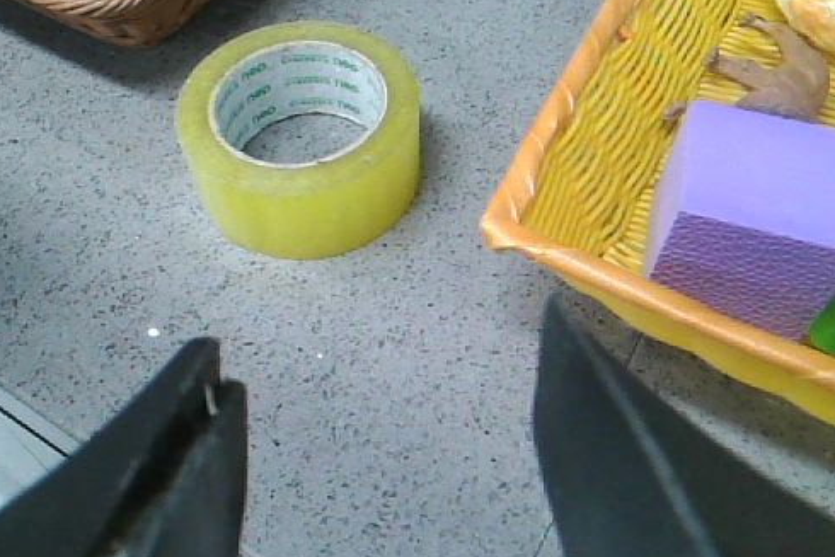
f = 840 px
Hey, how wide's the tape? In mm, please. Format: JSON
Answer:
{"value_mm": 105}
For my depth test, please say which of the purple block and the tape is the farther object. Format: JSON
Answer:
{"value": "tape"}
